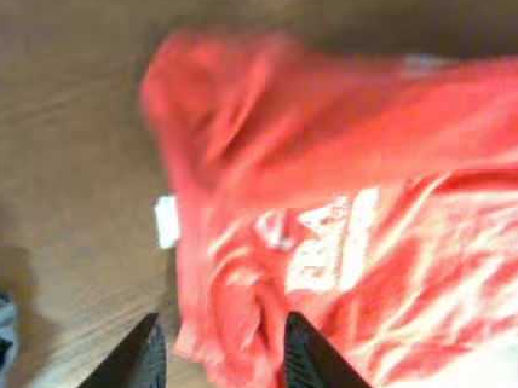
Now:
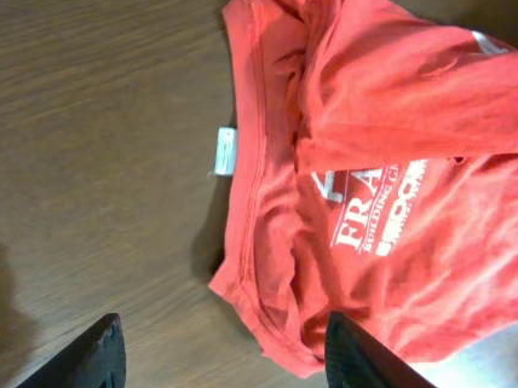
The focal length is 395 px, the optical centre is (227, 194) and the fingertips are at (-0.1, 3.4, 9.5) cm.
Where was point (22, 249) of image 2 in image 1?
[44, 254]
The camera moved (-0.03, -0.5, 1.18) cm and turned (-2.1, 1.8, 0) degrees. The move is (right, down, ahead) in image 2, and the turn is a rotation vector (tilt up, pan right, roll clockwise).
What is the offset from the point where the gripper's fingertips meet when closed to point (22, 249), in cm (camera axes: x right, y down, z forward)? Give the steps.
Same point in image 1: (44, 254)
Lens distortion: small
Without the rotation = (44, 254) rotated by (2.1, -1.8, 0) degrees = (30, 240)
Disparity in y = 240 - 249 = -9 px, too small to triangulate
Estimated depth ≈ 26.6 cm
Right of the camera = (x - centre x) · depth / focal length = (22 - 227) · 26.6 / 395 = -13.8 cm
Down from the camera = (y - centre y) · depth / focal length = (249 - 194) · 26.6 / 395 = 3.7 cm
From the fingertips = (right, down, depth) - fingertips = (-13.8, 3.7, 26.6) - (-0.1, 3.4, 9.5) = (-13.7, 0.3, 17.1) cm
Would closing now pinch that exact spot? no
